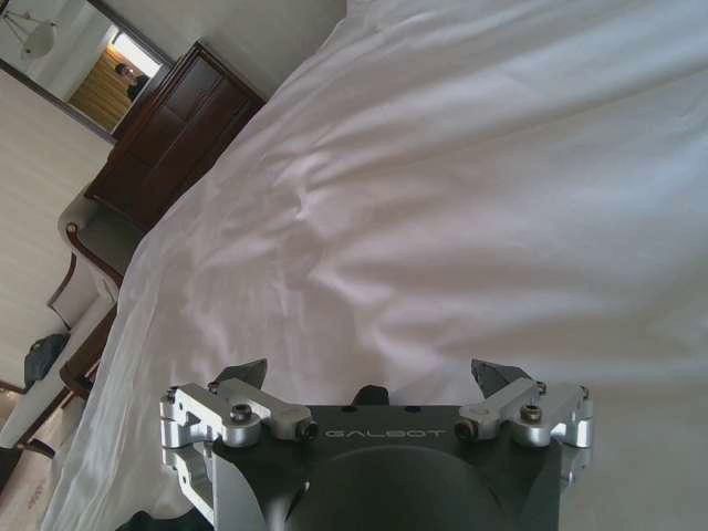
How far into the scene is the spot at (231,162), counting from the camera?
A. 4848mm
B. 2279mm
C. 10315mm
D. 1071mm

D

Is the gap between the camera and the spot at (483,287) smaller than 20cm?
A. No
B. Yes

A

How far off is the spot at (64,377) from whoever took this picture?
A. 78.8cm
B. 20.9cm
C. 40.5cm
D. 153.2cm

D

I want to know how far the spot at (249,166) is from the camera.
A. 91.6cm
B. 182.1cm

A

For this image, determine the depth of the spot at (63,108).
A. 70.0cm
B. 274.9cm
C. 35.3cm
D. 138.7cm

B

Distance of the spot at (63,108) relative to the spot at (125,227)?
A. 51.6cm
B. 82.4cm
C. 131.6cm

B

